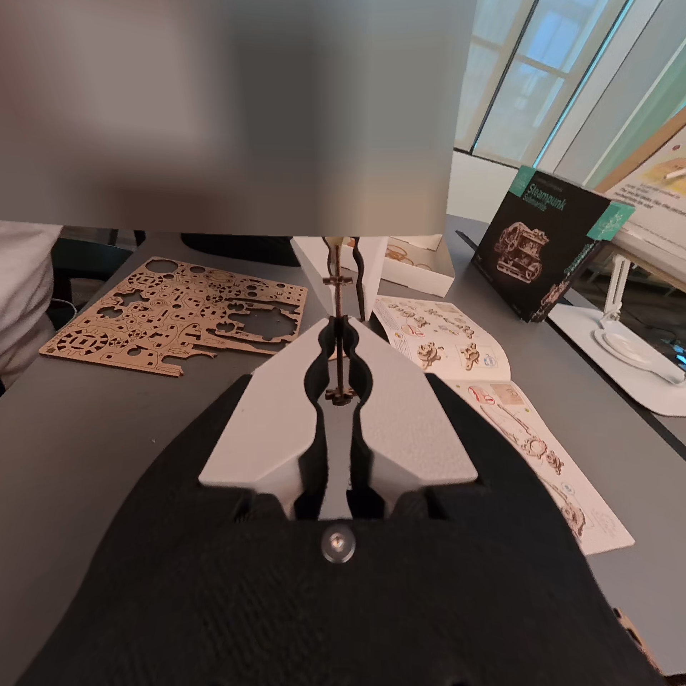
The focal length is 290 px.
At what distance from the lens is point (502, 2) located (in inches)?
84.04

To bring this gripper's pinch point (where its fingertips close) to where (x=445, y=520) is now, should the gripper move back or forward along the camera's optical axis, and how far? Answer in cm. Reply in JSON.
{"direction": "back", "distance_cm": 9.6}

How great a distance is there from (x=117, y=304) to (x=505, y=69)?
346.1cm

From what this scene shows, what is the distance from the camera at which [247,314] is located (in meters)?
0.297

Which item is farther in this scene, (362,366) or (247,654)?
(362,366)

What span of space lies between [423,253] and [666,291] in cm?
472.3

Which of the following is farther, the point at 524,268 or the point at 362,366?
the point at 524,268

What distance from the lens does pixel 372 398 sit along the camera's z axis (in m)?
0.086

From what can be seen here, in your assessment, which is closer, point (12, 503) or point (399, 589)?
point (399, 589)

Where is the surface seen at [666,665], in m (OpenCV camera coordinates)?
(0.181, 0.180, 0.161)

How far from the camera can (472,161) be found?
276.5 centimetres

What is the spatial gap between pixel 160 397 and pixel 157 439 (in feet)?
0.111

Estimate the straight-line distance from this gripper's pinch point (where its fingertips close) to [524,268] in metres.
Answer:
0.407

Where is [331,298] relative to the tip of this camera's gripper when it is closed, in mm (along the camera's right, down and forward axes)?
(-6, -16, 40)

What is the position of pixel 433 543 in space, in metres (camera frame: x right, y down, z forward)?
(0.016, 0.035, 0.050)

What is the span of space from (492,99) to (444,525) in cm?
351.8

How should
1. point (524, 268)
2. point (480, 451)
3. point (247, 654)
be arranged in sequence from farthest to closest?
point (524, 268) > point (480, 451) > point (247, 654)

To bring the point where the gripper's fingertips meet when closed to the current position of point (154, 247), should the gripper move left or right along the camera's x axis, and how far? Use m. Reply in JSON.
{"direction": "left", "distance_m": 0.230}

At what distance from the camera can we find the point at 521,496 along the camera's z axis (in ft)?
0.200

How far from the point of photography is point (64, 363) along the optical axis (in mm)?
211

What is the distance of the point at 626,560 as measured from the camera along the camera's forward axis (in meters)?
0.200

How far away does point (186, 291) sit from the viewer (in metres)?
0.300

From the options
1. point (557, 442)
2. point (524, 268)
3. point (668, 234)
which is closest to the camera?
point (557, 442)

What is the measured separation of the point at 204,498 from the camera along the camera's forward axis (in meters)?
0.061

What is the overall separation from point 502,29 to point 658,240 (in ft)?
10.225

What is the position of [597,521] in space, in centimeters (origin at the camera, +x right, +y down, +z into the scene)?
(19.2, 13.4, 21.7)

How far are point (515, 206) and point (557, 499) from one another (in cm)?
43.4
